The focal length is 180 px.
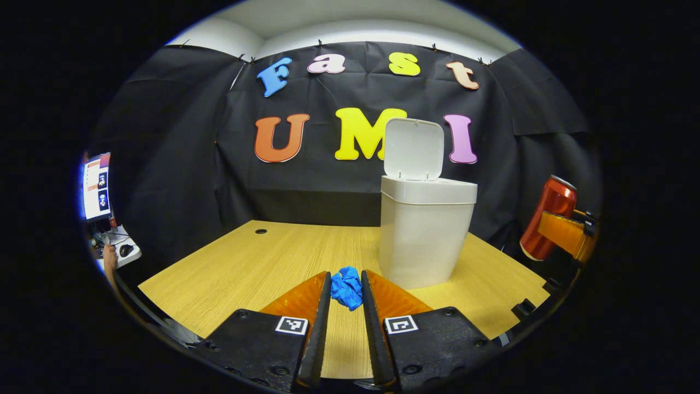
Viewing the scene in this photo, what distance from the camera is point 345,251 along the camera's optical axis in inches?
20.61

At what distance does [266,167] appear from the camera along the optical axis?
78.6cm

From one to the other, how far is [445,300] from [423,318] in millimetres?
322

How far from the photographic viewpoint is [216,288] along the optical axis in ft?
0.87

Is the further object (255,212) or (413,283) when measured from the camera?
(255,212)

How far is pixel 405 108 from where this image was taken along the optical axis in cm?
75.7

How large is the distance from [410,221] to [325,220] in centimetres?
54.4

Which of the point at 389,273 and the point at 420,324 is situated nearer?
the point at 420,324

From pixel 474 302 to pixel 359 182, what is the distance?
2.251 ft

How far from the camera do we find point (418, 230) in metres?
0.30

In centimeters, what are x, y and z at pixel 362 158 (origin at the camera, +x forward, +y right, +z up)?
(78.2, 7.1, 22.8)

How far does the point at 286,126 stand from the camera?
0.76 metres

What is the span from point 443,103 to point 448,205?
2.736 feet

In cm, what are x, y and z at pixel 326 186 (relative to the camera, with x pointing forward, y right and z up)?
(79.0, -9.7, 8.1)

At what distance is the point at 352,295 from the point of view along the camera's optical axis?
0.380 feet

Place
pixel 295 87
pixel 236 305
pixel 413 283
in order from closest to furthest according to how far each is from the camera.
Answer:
1. pixel 236 305
2. pixel 413 283
3. pixel 295 87

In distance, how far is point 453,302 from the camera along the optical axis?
0.851 feet

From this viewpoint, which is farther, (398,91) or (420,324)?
(398,91)

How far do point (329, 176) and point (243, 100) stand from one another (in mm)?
744

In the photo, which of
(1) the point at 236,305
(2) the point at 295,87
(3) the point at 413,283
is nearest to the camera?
(1) the point at 236,305

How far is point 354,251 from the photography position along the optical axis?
524mm

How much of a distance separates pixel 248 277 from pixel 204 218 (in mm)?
678

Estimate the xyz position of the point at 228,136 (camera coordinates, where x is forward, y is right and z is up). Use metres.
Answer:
(0.747, -0.661, 0.414)
